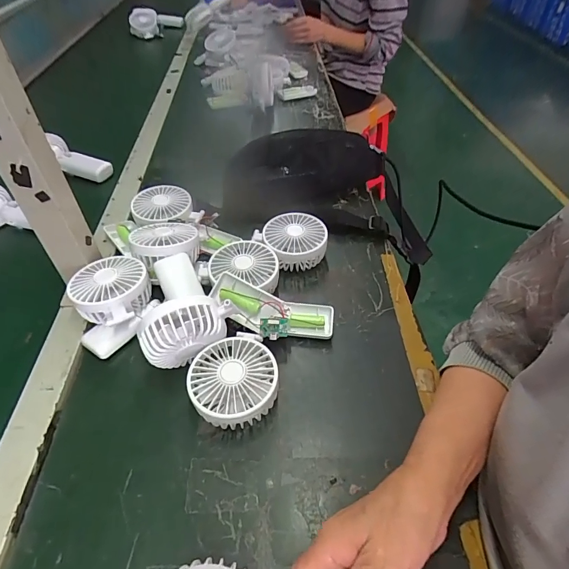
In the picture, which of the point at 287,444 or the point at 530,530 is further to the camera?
the point at 287,444

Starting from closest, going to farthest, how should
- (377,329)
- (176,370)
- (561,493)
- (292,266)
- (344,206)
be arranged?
1. (561,493)
2. (176,370)
3. (377,329)
4. (292,266)
5. (344,206)

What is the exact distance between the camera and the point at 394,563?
231 mm

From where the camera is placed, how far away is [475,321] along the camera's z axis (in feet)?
1.12

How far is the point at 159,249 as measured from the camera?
45.6 cm

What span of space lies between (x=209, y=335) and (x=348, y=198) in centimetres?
36.1

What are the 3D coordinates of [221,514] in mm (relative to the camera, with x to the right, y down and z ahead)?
(-54, 198, 325)

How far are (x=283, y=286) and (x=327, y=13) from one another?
3.905 feet

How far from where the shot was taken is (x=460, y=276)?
1.58 m

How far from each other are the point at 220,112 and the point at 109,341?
59.8 cm

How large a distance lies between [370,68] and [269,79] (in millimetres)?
591

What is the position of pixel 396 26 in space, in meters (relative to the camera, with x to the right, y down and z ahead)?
(0.345, -0.792, 1.161)

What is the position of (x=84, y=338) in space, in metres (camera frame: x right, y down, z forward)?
(-0.229, 0.062, 0.433)

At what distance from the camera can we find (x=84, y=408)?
0.38 meters

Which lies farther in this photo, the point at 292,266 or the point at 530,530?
the point at 292,266

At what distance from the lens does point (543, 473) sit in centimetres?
24.3

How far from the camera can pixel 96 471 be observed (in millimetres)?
348

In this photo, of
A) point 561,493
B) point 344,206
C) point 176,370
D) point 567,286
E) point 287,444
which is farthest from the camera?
point 344,206

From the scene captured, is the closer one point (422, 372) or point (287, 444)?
point (287, 444)

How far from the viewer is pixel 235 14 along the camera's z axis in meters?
1.28

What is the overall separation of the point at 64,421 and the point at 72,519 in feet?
0.30

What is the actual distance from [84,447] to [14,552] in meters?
0.09

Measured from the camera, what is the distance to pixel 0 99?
32.5 cm
